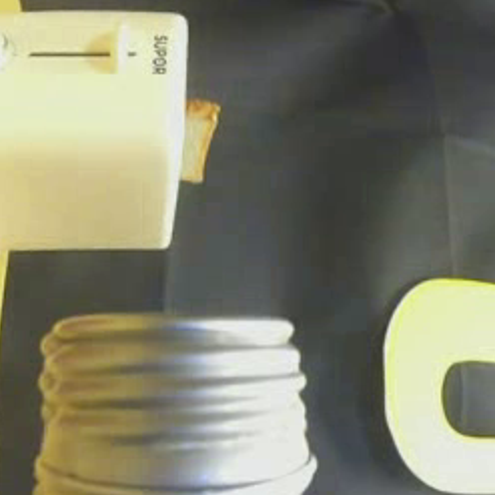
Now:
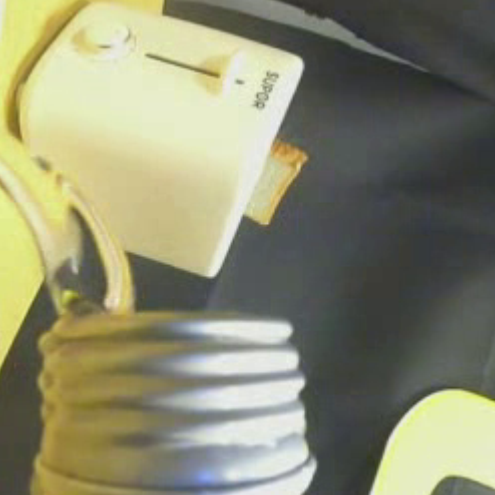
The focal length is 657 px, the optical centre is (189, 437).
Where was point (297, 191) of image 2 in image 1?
[218, 141]
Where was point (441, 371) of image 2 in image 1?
[411, 266]
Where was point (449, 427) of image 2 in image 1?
[437, 317]
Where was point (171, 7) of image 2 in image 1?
[29, 1]
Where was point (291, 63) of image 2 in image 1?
[173, 21]
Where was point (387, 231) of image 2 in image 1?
[309, 152]
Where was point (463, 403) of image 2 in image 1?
[442, 290]
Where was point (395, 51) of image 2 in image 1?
out of view
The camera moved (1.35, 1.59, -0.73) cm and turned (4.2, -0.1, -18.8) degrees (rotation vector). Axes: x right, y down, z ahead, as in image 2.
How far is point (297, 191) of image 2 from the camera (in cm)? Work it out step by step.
Match in image 1: (218, 141)
Lens distortion: too large to triangulate
Estimated depth ~ 77.1 cm
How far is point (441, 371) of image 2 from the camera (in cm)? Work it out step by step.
Match in image 1: (411, 266)
Lens distortion: too large to triangulate
Estimated depth ~ 78.4 cm
